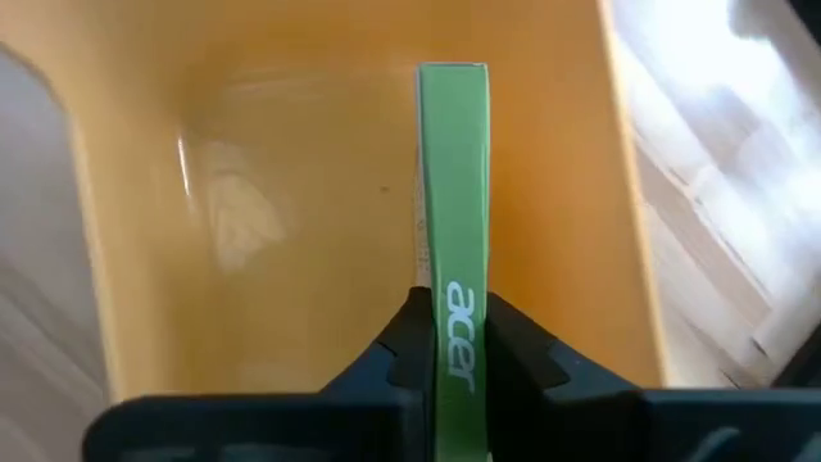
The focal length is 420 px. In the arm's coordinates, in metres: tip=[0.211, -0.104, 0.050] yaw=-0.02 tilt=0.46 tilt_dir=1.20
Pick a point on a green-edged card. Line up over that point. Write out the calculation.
Green-edged card: pixel (452, 180)
Where the gripper would land: (417, 287)
Error right in the picture ≈ -0.012 m, after correcting for the viewing angle (in raw pixels, the point is right of the landing spot)
Error up in the picture ≈ 0.026 m
Picture right, in the arm's axes = (cos(yaw), sin(yaw)) = (cos(-0.02), sin(-0.02)) = (1.000, -0.020)
Picture up, in the arm's axes = (-sin(yaw), cos(yaw)) = (0.020, 1.000)
Move = error right · picture right + error up · picture up = -0.012 · (1.000, -0.020) + 0.026 · (0.020, 1.000) = (-0.011, 0.026) m
Target = tip + move = (0.211, -0.104) + (-0.011, 0.026) = (0.200, -0.078) m
Length of the move = √((-0.011)² + 0.026²) = 0.028 m
Lined up before the move (within 0.02 m)? 0.028 ≥ 0.02, so no
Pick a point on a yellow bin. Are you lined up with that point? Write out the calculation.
Yellow bin: pixel (141, 257)
Where the gripper would land: (417, 287)
Error right in the picture ≈ -0.091 m
Error up in the picture ≈ 0.012 m
Picture right, in the arm's axes = (cos(yaw), sin(yaw)) = (cos(-0.02), sin(-0.02)) = (1.000, -0.020)
Picture up, in the arm's axes = (-sin(yaw), cos(yaw)) = (0.020, 1.000)
Move = error right · picture right + error up · picture up = -0.091 · (1.000, -0.020) + 0.012 · (0.020, 1.000) = (-0.091, 0.014) m
Target = tip + move = (0.211, -0.104) + (-0.091, 0.014) = (0.120, -0.090) m
Length of the move = √((-0.091)² + 0.014²) = 0.092 m
Lined up (within 0.02 m)? 0.092 ≥ 0.02, so no
